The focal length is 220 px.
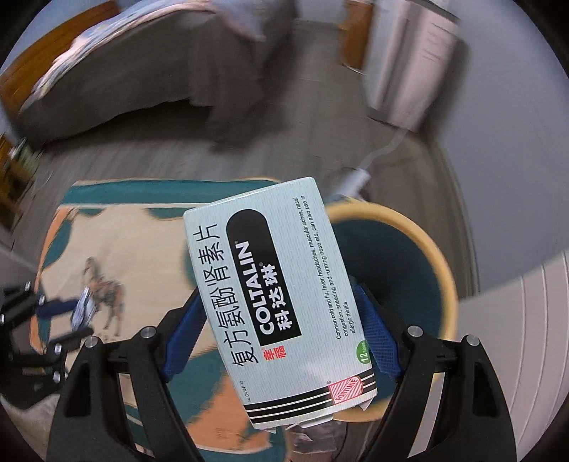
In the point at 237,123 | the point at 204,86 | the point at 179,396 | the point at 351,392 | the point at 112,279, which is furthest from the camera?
the point at 237,123

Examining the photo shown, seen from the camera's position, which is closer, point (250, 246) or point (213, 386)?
point (250, 246)

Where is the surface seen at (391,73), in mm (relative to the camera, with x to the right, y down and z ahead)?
(402, -582, 567)

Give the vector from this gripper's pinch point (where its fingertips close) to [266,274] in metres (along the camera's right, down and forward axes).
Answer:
(-0.008, -0.019, -0.035)

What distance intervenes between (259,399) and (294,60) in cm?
152.1

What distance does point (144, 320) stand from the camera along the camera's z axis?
22.8 cm

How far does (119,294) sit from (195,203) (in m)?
0.178

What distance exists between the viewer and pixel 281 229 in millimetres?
98

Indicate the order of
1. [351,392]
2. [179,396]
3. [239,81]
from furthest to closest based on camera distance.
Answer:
[239,81] > [179,396] > [351,392]

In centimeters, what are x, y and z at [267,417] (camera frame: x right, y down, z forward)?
(-0.7, 9.4, 8.1)

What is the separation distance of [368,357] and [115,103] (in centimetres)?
109.0

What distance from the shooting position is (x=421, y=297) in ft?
0.865

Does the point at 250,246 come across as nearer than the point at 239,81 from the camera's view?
Yes

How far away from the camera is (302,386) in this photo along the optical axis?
3.37 inches

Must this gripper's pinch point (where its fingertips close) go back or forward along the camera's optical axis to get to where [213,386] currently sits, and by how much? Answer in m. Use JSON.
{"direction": "forward", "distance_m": 0.063}

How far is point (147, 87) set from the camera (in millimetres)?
542

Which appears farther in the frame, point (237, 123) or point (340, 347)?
point (237, 123)

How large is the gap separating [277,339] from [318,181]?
0.572 meters

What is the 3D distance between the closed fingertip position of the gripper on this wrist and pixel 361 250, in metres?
0.215

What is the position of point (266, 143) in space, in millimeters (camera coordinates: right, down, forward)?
(-50, -297, 686)

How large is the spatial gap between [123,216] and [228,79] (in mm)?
533

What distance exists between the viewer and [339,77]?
965 millimetres

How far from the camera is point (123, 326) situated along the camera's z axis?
223mm

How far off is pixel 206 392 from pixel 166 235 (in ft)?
0.694

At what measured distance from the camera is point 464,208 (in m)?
0.502

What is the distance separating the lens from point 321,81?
0.922 m

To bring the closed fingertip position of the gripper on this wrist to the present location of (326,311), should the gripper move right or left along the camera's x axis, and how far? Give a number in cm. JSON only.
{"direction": "right", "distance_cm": 1.9}
